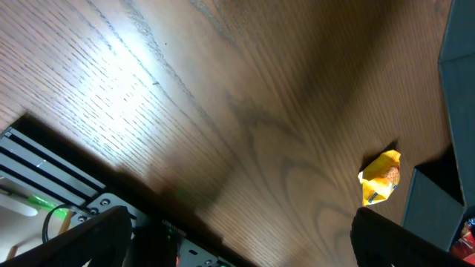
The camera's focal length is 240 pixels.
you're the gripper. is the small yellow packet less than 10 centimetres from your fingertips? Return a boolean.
False
